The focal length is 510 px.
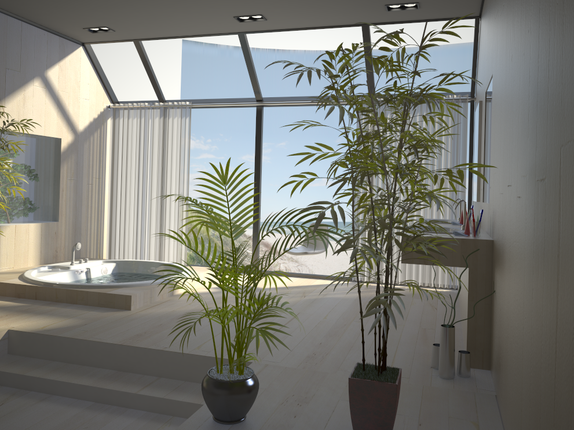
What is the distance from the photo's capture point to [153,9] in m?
4.89

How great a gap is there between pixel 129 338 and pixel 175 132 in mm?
3495

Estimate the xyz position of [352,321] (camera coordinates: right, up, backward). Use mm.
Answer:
(523, -848, -4148)

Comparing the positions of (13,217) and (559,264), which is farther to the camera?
(13,217)

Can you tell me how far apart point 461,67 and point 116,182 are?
11.7m

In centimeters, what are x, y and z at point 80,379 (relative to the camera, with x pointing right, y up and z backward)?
(-128, -101, -324)

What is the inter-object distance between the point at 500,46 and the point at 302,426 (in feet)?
7.52

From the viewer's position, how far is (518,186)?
2047mm

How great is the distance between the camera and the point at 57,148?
19.5 ft

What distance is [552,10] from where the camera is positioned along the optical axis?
55.5 inches

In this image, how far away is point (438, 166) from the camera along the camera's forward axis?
18.1 feet

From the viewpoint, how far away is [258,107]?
6215 millimetres

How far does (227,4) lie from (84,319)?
303cm

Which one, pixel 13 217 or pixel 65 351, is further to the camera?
pixel 13 217

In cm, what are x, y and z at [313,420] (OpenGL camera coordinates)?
(12, -93, -237)

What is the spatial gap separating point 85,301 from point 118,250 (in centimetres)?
242

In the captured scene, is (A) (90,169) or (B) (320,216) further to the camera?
(A) (90,169)

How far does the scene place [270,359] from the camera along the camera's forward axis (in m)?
3.18

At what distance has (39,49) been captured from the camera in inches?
217

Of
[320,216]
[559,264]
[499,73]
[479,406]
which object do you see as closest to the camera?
[559,264]

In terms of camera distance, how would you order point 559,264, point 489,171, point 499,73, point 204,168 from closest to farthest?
point 559,264, point 499,73, point 489,171, point 204,168

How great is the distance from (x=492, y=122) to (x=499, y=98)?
0.44 metres

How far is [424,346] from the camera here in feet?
11.6
